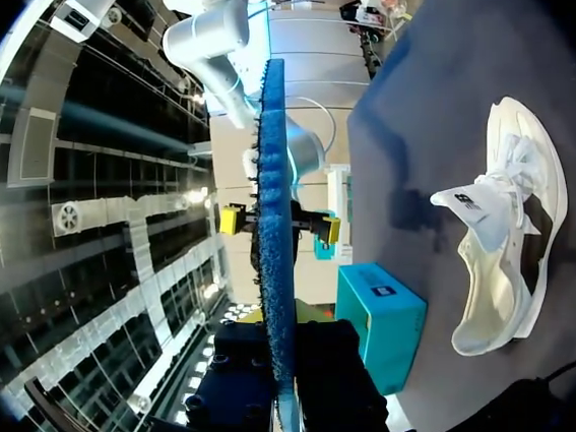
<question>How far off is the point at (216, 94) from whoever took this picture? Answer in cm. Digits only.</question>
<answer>46.6</answer>
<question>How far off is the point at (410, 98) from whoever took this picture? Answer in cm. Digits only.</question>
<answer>38.8</answer>
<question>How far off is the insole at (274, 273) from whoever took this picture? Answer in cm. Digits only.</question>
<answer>6.0</answer>
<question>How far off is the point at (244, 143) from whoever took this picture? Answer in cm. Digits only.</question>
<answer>213.0</answer>
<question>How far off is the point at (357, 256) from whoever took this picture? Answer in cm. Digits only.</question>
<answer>94.1</answer>
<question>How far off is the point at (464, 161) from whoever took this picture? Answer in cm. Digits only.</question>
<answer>25.7</answer>
